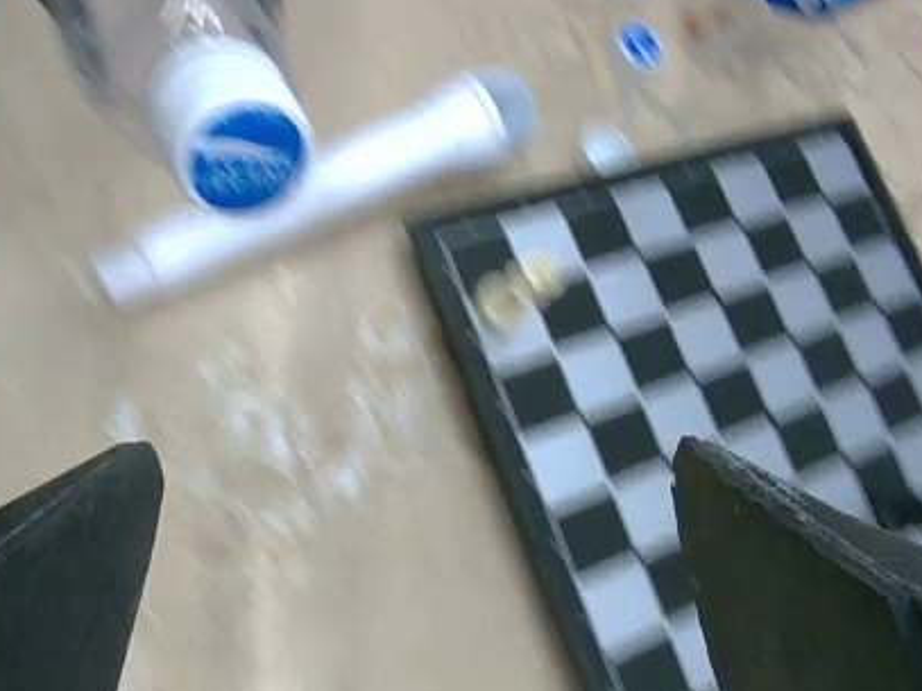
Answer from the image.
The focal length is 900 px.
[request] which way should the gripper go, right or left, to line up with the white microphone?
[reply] Right
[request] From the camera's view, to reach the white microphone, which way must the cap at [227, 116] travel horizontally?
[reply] Right
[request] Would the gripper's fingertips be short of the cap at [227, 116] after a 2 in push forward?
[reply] Yep
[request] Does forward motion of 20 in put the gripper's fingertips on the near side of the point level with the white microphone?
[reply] Nope
